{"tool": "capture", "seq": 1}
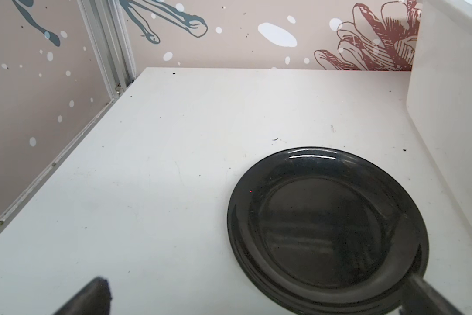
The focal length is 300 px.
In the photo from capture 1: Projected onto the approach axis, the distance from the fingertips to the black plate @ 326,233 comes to 10.9 centimeters.
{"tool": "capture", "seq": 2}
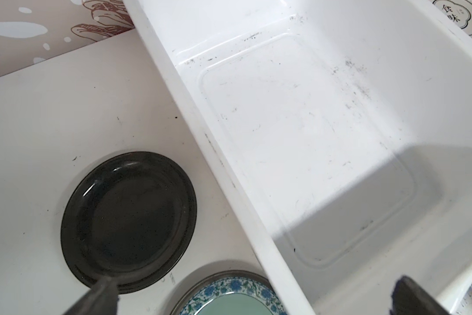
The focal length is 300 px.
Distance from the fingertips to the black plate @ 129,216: 30.0 centimeters.
